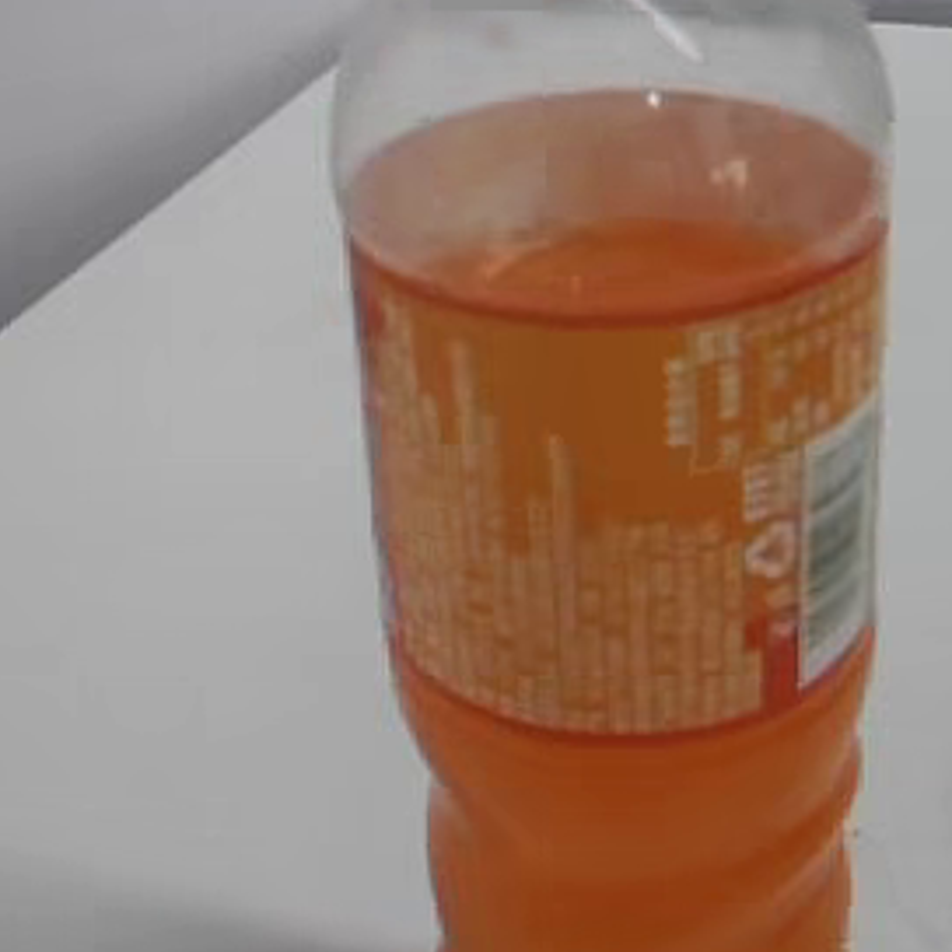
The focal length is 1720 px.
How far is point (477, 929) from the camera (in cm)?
21.6
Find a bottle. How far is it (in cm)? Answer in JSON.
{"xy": [617, 113], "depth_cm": 16.5}
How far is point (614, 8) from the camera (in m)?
0.167
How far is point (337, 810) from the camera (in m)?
0.321
